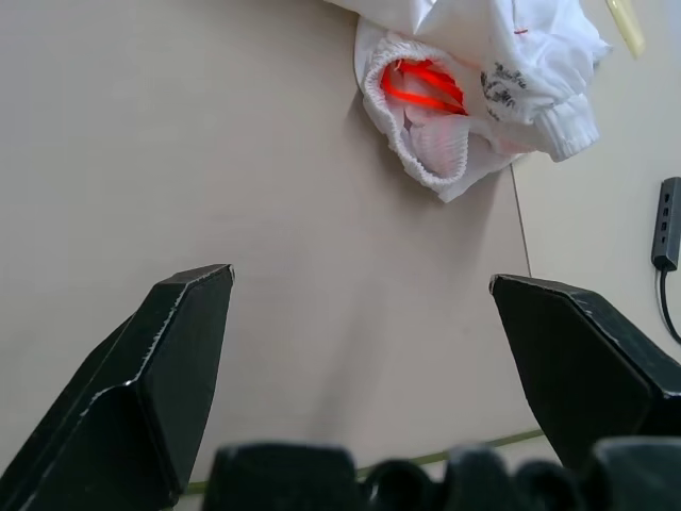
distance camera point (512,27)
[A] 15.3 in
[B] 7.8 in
[B]
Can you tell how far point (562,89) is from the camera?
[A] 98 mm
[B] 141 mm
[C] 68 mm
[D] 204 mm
[D]
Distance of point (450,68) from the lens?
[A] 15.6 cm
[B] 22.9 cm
[B]
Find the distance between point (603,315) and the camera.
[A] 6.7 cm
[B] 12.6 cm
[A]
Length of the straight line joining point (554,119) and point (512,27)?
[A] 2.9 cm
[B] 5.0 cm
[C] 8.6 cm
[B]
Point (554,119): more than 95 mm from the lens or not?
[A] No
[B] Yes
[B]
